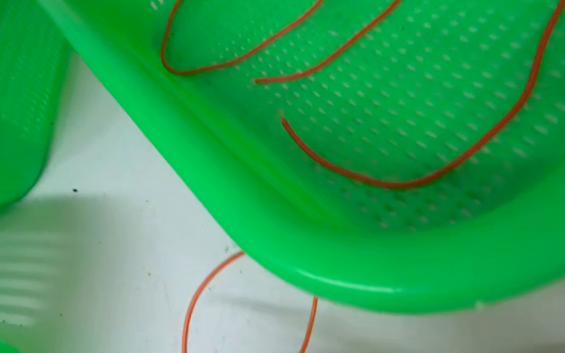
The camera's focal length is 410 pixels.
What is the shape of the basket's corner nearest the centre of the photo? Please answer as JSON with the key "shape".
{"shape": "rounded"}
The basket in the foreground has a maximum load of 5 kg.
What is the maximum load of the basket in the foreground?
5 kg
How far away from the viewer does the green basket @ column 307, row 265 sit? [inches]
4.0
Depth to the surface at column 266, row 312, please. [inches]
8.0
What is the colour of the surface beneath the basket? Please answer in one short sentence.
The surface beneath the basket is white.
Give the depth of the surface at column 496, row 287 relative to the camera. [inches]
3.5
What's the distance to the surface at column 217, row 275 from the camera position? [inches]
8.8
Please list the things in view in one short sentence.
Green plastic baskets and thin orange-red wires are in view on a white surface.
